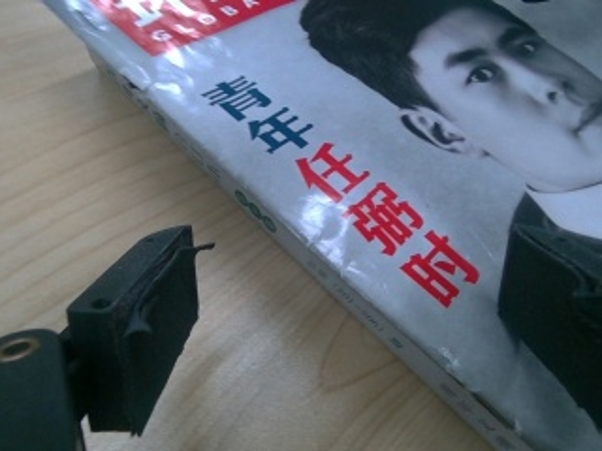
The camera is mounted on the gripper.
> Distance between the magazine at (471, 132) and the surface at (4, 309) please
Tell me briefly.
My estimate is 15.7 cm.
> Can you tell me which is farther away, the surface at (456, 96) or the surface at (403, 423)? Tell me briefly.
Looks like the surface at (456, 96).
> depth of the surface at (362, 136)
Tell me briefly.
It's about 12.8 cm away.
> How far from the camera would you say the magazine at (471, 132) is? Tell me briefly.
I'd say 13.7 cm.
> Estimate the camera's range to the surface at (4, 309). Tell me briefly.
It's roughly 12.1 cm from the lens.
